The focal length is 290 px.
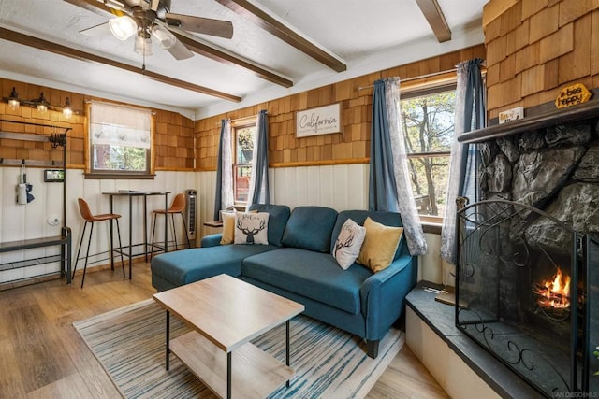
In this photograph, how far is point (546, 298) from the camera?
1.48 metres

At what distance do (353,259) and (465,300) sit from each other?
0.88 metres

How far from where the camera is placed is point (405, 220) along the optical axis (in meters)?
2.65

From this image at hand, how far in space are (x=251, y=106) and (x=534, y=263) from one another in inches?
151

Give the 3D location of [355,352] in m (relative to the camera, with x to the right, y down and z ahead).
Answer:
(0.42, 1.15, 2.14)

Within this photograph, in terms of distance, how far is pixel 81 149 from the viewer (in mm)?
3955

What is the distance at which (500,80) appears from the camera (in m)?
1.89

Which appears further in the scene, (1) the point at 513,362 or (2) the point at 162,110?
(2) the point at 162,110

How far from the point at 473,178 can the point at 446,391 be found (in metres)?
1.54

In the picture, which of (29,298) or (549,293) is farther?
(29,298)

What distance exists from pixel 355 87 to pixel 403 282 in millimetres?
2086

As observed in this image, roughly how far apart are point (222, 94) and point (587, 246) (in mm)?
4189

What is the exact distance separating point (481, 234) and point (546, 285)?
0.46 meters

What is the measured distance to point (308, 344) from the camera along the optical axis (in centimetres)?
225

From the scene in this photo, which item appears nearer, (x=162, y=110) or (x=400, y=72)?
(x=400, y=72)

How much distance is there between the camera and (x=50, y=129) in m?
3.68

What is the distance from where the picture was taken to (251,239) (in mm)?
3424

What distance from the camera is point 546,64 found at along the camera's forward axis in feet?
5.04

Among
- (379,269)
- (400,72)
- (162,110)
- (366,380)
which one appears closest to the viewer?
(366,380)

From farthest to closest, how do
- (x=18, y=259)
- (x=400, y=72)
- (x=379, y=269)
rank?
(x=18, y=259) > (x=400, y=72) > (x=379, y=269)

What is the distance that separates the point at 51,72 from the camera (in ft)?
11.1

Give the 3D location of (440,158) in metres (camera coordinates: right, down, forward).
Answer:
(1.35, -0.40, 2.75)

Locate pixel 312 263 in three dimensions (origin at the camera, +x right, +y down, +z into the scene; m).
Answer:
(0.11, 0.59, 2.60)
